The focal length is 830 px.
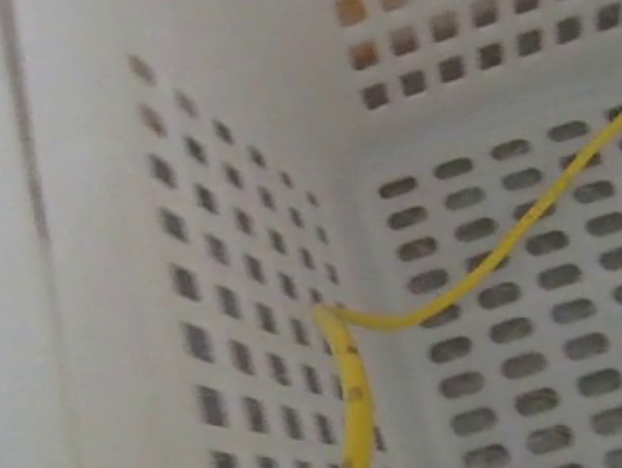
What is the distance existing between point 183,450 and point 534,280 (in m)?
0.121

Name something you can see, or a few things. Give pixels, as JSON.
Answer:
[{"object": "yellow cable", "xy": [500, 253]}]

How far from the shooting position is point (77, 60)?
13.7cm

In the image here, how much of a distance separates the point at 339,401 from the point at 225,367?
0.157 feet

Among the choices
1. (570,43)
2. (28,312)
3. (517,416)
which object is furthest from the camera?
(570,43)

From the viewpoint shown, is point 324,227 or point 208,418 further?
point 324,227

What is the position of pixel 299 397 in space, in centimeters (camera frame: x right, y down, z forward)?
(-0.2, 3.1, 15.4)

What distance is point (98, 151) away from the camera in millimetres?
130

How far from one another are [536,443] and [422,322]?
0.134ft

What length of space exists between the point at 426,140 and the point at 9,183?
0.410 ft

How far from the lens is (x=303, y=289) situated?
6.97 inches

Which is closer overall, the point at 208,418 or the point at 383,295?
the point at 208,418

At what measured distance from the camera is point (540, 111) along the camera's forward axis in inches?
8.76

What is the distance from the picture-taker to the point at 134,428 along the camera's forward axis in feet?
0.364

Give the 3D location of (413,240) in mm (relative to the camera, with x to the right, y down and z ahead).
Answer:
(27, 2, 217)

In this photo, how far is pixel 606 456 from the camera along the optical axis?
0.616ft

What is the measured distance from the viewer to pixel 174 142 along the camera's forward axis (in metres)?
0.146

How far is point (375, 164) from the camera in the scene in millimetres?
225
